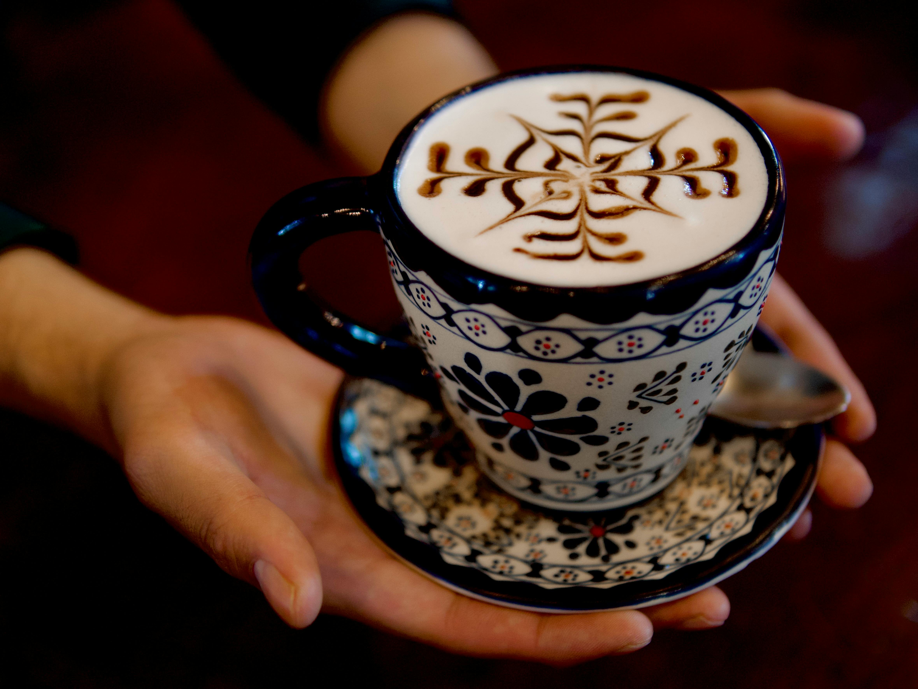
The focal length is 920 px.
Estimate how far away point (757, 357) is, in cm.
28.3
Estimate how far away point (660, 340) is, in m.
0.193
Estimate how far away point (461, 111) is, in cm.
23.9
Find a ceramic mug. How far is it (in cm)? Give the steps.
Position in the image: (533, 342)
Edges: (254, 268), (724, 378)
Size in pixels = sqrt((724 - 254)^2 + (378 - 268)^2) = 483 px
True size: about 11.2 cm
Depth = focal length * true size / size in pixels = 920 * 11.2 / 483 = 21.3 cm
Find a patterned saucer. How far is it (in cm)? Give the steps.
Position in the image: (553, 544)
Edges: (344, 489), (788, 525)
Size in pixels = sqrt((788 - 344)^2 + (525 - 489)^2) = 445 px
True size: about 12.0 cm
Depth = focal length * true size / size in pixels = 920 * 12.0 / 445 = 24.8 cm
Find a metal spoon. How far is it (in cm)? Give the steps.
Position in the image: (779, 392)
Edges: (722, 390), (850, 396)
Size in pixels = sqrt((850 - 722)^2 + (396 - 390)^2) = 128 px
True size: about 3.8 cm
Depth = focal length * true size / size in pixels = 920 * 3.8 / 128 = 27.3 cm
